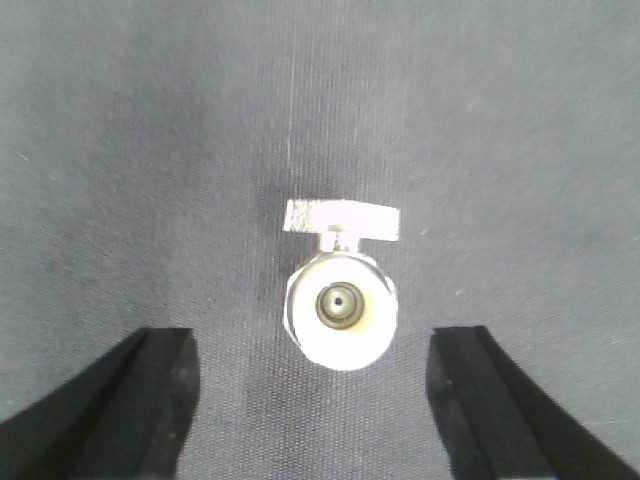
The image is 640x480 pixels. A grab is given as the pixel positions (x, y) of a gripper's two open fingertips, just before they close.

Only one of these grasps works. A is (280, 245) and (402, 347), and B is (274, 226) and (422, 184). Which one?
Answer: A

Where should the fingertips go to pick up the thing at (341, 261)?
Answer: [[262, 320], [411, 280]]

